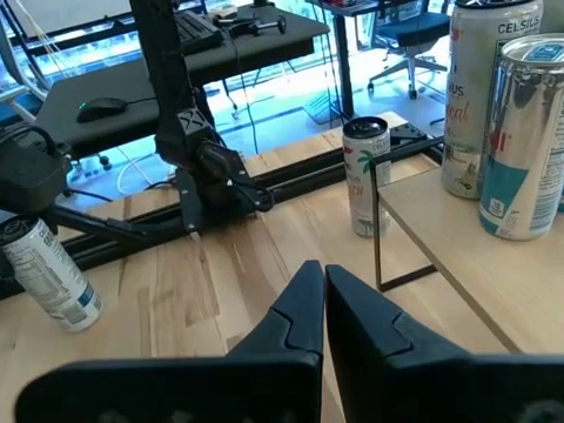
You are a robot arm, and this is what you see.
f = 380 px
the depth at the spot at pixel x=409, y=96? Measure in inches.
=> Estimated at 109.3 inches.
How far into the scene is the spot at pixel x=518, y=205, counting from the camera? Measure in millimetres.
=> It's roughly 263 millimetres from the lens.
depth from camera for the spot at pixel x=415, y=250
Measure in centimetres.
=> I'd say 49.2 centimetres.
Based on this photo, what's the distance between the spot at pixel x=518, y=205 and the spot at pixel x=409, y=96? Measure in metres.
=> Just about 2.763 metres.
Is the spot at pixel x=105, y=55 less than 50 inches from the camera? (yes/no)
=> No
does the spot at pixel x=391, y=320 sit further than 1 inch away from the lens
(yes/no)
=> Yes
